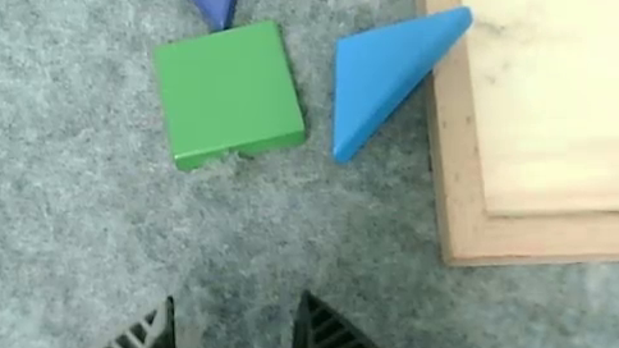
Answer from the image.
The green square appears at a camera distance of 0.16 m.
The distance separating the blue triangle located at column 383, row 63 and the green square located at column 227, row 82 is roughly 0.04 m.
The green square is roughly 0.03 m across.
